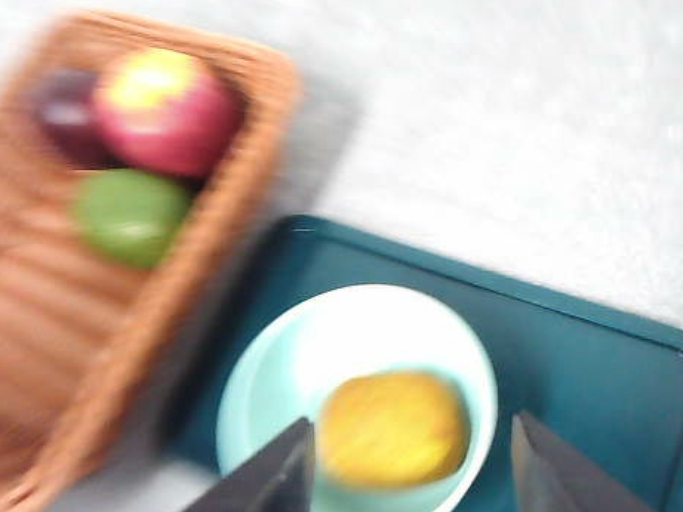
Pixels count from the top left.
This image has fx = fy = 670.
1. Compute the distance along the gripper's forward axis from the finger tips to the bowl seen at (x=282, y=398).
~18.0 centimetres
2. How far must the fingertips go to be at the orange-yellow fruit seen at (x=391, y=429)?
~17.9 centimetres
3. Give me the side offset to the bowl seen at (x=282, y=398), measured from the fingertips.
left: 6.3 centimetres
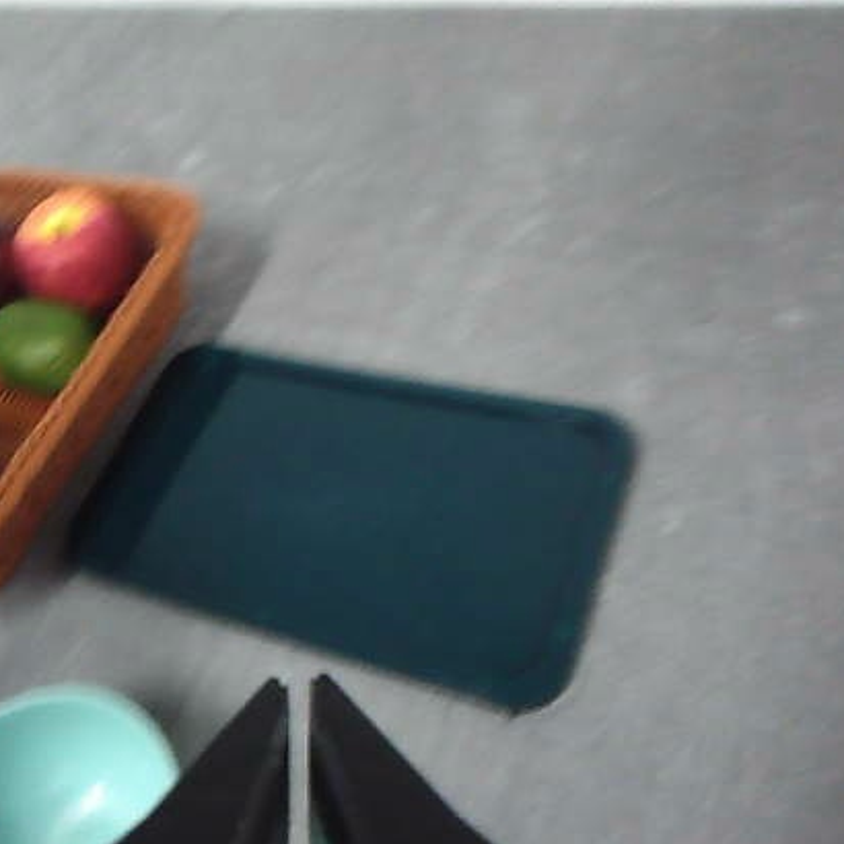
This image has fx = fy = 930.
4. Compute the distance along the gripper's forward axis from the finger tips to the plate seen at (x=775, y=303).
~37.4 centimetres
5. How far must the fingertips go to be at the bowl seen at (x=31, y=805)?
~32.9 centimetres
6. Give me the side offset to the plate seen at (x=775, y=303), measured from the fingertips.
right: 24.6 centimetres
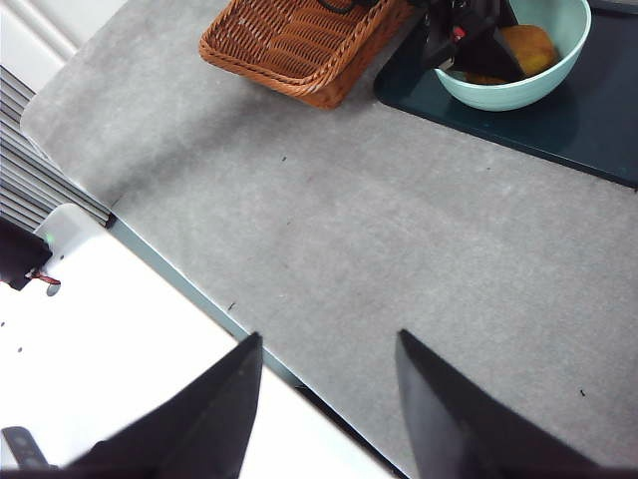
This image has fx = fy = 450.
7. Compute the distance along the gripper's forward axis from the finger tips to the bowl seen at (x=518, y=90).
~24.2 centimetres
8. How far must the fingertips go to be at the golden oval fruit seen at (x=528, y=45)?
~32.5 centimetres
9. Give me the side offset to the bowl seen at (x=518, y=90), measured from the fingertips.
right: 13.9 centimetres
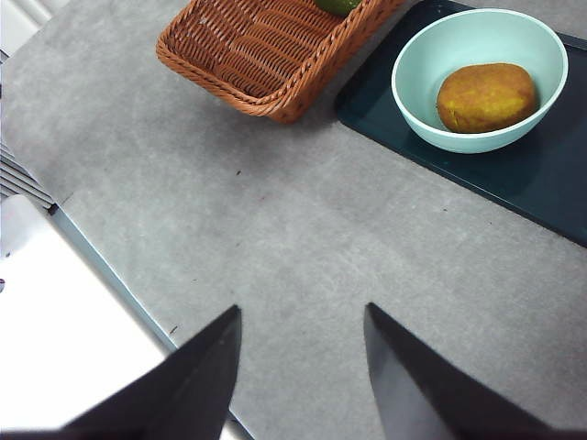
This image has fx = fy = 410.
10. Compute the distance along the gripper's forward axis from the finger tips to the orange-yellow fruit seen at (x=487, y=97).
~21.0 centimetres
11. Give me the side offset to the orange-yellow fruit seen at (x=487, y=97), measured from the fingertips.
right: 13.5 centimetres
